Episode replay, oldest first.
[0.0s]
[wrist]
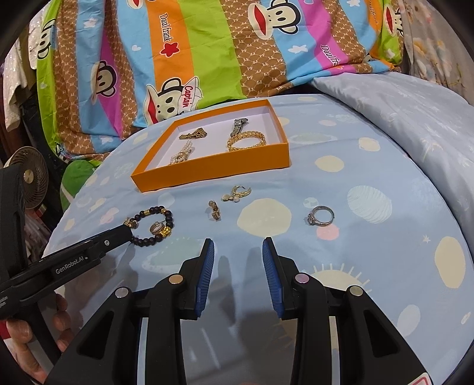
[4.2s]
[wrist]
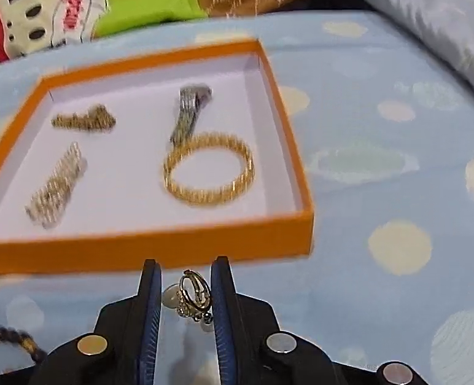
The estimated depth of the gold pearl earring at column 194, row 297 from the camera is 13.4 centimetres.
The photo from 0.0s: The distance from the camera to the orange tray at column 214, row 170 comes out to 21.2 centimetres.
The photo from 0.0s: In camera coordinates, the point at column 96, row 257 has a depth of 11.4 centimetres.
